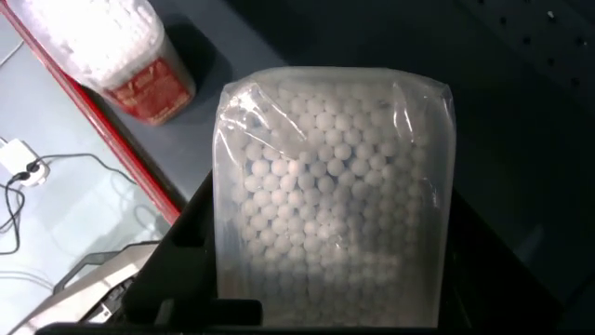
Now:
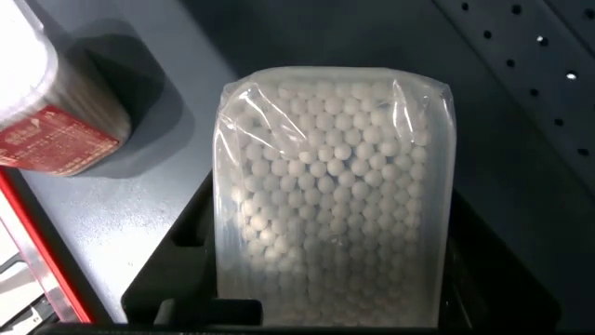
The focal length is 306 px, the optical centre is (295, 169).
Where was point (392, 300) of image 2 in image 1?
moved
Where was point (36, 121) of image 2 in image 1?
[152, 69]
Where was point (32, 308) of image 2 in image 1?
[102, 304]
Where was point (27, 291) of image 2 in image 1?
[97, 288]
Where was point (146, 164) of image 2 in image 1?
[210, 112]
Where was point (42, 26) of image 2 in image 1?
[151, 8]
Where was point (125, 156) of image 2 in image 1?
[194, 108]
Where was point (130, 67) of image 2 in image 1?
[189, 46]
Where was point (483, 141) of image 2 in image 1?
[467, 66]
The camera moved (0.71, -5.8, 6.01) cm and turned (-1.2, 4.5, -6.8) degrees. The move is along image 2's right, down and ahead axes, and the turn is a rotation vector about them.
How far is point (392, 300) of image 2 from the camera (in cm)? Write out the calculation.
Same point in image 1: it moved, so can't triangulate
Estimated depth ≈ 8.6 cm
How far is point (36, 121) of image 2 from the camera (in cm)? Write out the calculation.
Same point in image 1: (152, 69)
Lens distortion: small
Without the rotation = (152, 69) rotated by (1.2, -4.5, 6.8) degrees = (134, 39)
Disparity in x = 134 - 36 = 98 px
Pixels from centre = 134 - 295 = -161 px
Depth = (focal length × move right - pixels from centre × move ahead) / disparity = (306 × 0.71 - (-161) × 6.01) / 98 = (217.26 - (-967.61)) / 98 = 1184.87 / 98 = 12.1 cm
